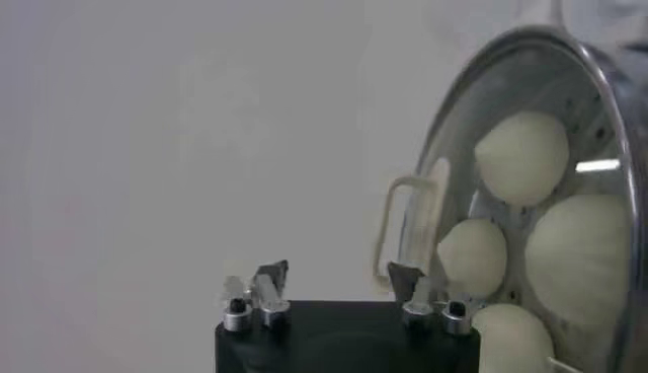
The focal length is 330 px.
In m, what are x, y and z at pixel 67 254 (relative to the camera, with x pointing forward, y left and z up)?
(0.591, 0.463, -0.120)

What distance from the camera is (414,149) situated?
0.623 m

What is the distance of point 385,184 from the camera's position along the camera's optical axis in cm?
62.8

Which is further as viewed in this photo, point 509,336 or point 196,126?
point 196,126

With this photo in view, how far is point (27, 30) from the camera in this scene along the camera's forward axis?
0.576m

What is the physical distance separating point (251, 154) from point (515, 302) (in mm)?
467

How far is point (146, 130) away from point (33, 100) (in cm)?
20.2

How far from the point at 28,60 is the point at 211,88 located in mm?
317

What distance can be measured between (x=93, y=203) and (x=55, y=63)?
25.7cm

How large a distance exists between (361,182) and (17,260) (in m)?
0.635

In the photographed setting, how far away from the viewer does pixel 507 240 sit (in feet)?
0.996

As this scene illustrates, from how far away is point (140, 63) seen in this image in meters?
0.591

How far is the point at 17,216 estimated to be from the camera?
0.593 meters

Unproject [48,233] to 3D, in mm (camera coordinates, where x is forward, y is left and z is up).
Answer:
(594, 500, -82)

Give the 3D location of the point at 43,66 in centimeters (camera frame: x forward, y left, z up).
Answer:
(58.2, 49.8, 21.4)

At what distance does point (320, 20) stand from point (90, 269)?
24.16 inches

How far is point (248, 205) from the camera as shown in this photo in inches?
24.50

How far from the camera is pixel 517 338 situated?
238mm

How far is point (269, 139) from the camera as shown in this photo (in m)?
0.608

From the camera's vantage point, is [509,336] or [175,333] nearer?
[509,336]
